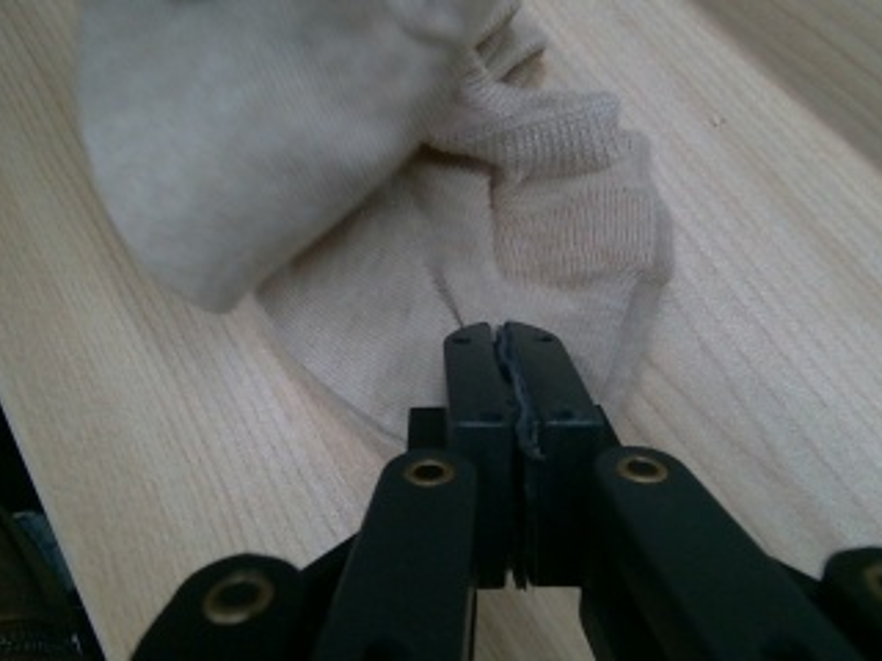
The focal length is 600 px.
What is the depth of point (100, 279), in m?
0.132
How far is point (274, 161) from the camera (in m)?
0.092
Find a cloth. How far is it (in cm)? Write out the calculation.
Pixel: (505, 227)
Endpoints: (120, 226), (663, 212)
Size in the image = √((663 − 120)² + (226 − 212)²) = 543 px
Physical size ≈ 9.0 cm
Depth = focal length × physical size / size in the image = 600 × 9.0 / 543 = 9.9 cm
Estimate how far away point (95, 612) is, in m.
0.112
